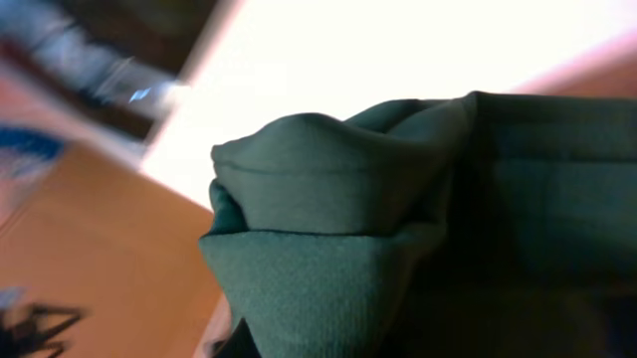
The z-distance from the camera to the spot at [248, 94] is 62.2 centimeters.
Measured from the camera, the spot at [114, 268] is 98.8 centimeters away.
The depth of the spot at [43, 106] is 99.4 centimeters.
